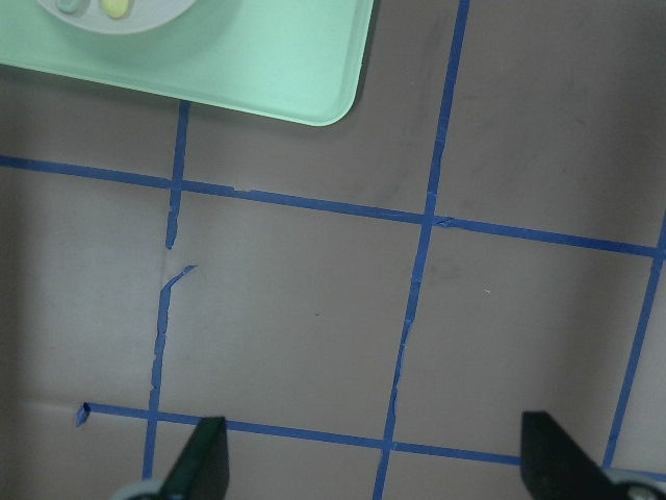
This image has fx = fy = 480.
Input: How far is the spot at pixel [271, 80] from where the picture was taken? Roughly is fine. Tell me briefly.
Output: It's roughly 44 cm from the lens.
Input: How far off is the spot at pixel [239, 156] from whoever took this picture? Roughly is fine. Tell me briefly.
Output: Somewhere near 45 cm.
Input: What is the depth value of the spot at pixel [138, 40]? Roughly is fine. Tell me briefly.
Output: 44 cm from the camera.
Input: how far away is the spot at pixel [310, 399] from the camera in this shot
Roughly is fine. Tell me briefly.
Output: It's about 48 cm away.
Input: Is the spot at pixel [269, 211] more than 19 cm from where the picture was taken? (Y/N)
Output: Y.
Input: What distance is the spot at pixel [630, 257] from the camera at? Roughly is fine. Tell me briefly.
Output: Approximately 47 cm.
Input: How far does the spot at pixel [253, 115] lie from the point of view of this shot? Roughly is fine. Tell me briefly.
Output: Its depth is about 45 cm.
